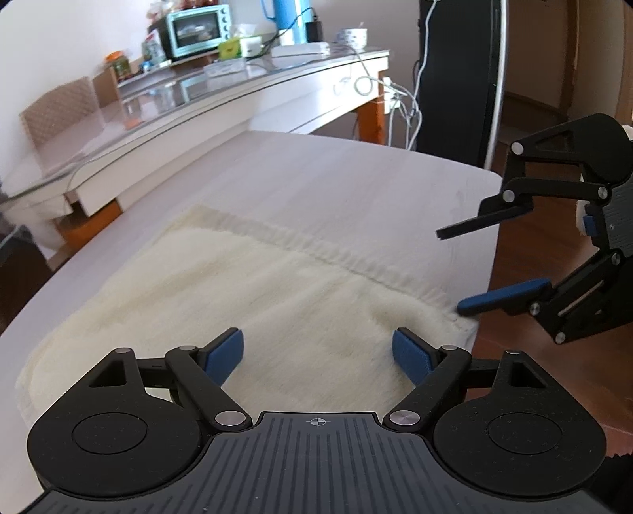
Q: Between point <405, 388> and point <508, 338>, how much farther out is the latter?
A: 704 mm behind.
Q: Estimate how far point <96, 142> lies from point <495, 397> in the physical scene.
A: Close to 440 mm.
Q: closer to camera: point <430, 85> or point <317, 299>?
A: Should be point <317, 299>.
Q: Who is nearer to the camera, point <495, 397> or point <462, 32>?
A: Closer: point <495, 397>
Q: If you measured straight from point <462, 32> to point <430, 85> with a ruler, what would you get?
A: I get 246 mm.
